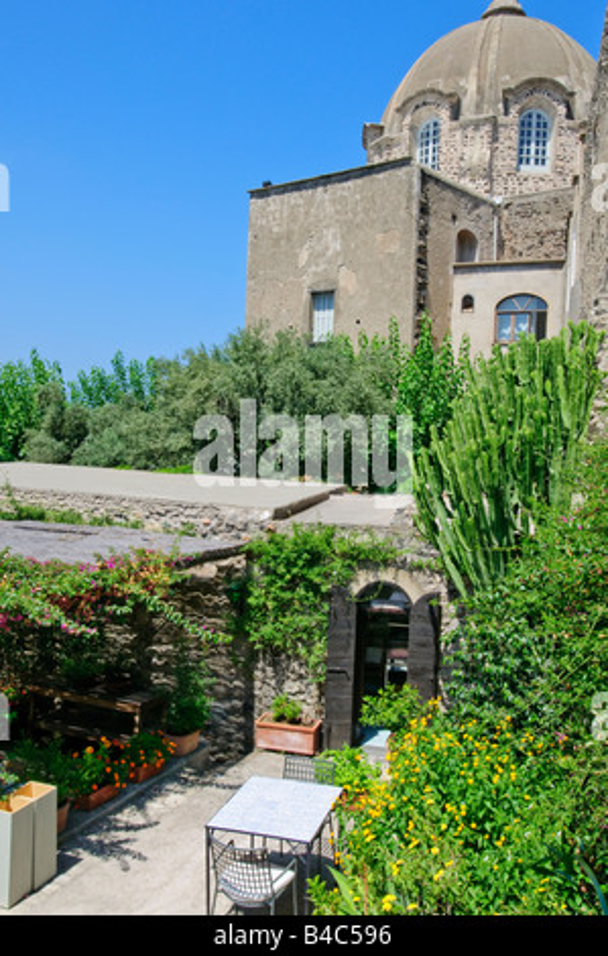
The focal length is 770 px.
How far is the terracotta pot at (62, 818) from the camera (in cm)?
799.0
